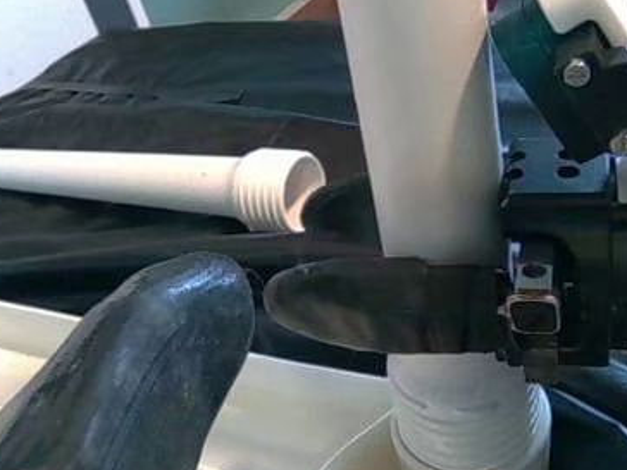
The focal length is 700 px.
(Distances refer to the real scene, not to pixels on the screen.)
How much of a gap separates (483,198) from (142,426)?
13.1 centimetres

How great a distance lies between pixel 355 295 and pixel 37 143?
0.591 meters

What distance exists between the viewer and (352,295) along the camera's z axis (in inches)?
7.82

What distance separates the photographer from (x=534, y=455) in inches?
9.33

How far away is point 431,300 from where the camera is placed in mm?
189

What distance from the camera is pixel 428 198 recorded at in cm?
18.1

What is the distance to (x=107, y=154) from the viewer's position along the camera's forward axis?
1.783ft

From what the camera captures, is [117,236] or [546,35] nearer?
[546,35]

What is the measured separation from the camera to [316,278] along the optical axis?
20.3 centimetres

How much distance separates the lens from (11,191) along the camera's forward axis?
24.51 inches

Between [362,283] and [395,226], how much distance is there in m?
0.018

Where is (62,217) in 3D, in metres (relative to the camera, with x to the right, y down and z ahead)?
(-0.195, -0.014, 0.574)

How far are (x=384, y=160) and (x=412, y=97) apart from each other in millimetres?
22

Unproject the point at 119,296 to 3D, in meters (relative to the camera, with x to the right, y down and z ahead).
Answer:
(-0.022, 0.007, 0.082)

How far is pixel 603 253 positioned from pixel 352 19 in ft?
0.283

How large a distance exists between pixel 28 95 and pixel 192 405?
2.655 feet

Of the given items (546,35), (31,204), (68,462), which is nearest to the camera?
(68,462)

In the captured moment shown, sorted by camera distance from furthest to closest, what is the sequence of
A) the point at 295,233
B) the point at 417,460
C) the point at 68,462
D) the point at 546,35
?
the point at 295,233 → the point at 417,460 → the point at 546,35 → the point at 68,462

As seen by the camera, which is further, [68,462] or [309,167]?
[309,167]

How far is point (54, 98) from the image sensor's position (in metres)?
0.816

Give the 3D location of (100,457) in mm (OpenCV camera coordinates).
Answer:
(-19, 20, 65)

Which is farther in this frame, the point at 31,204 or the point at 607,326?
the point at 31,204

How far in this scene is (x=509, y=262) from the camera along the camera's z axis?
7.40 inches
